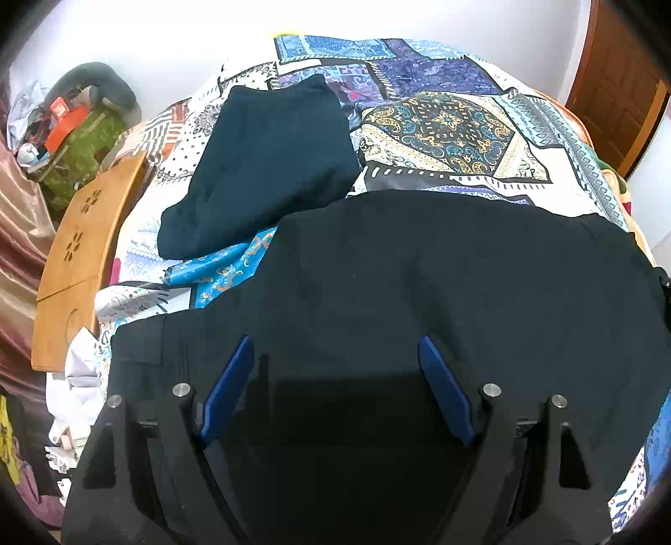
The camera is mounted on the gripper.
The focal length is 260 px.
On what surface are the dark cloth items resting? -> A bed with a patterned cover
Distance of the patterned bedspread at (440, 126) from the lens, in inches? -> 9.7
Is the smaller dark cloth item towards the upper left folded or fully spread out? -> The smaller dark cloth item is folded.
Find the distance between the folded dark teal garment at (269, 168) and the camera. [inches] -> 10.4
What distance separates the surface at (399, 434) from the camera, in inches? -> 3.6
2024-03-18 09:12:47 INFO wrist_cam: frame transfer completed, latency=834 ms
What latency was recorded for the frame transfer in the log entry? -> 834 ms
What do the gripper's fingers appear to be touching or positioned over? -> The large black cloth
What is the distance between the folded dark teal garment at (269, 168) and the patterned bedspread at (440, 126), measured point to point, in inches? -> 8.0
